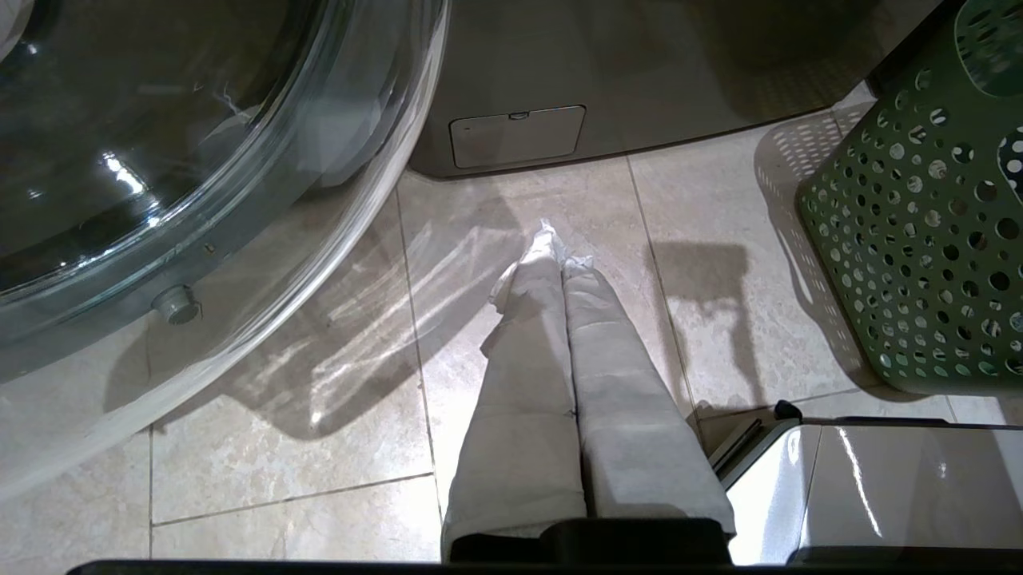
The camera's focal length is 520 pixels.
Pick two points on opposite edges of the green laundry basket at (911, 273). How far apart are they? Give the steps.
True span: about 36.8 cm
Edge pixels: (911, 63), (911, 390)
Span in the image = 390 - 63 = 327 px
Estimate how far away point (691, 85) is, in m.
0.618
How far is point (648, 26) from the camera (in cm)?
50.2
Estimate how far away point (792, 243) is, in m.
0.732
